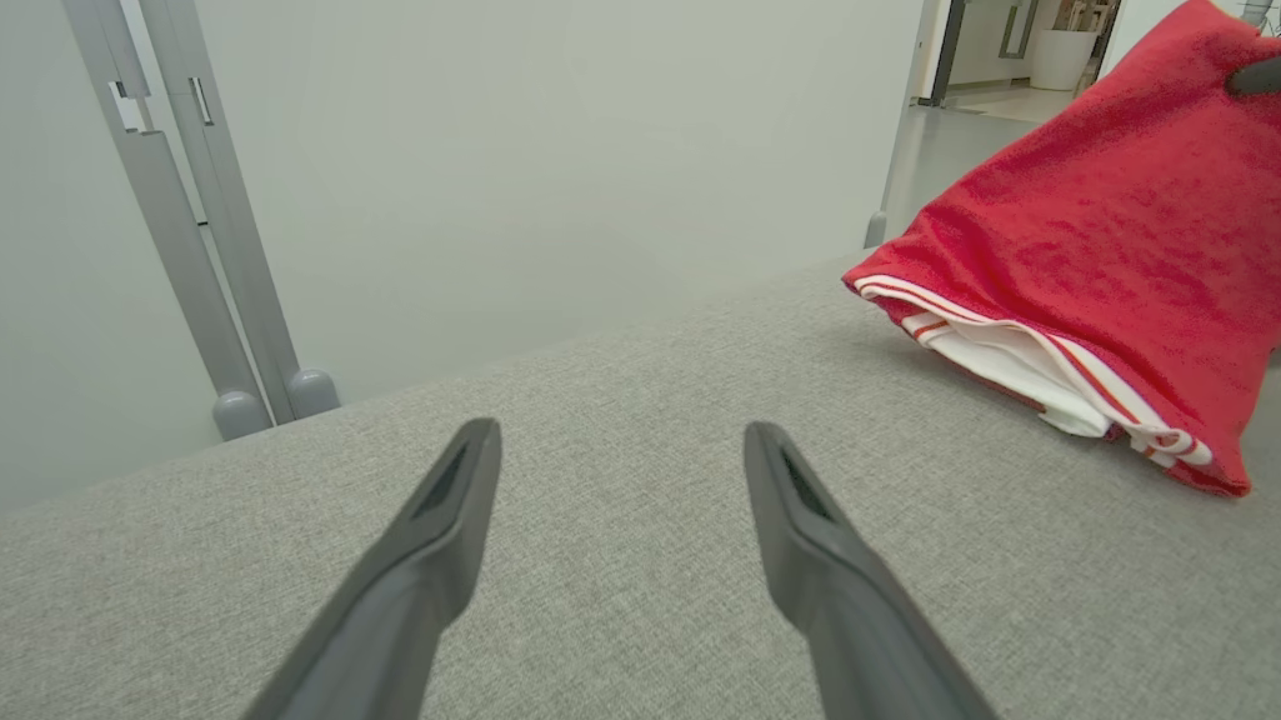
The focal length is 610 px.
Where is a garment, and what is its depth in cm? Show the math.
Location: (1110, 273)
Edge pixels: (1035, 404), (1249, 25)
Span in the image = sqrt((1249 - 1035)^2 + (404 - 25)^2) = 435 px
Physical span: about 18.9 cm
Depth = focal length * physical span / span in the image = 610 * 18.9 / 435 = 26.5 cm
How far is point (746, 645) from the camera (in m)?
0.180
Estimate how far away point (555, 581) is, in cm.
20.2
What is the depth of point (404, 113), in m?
0.560
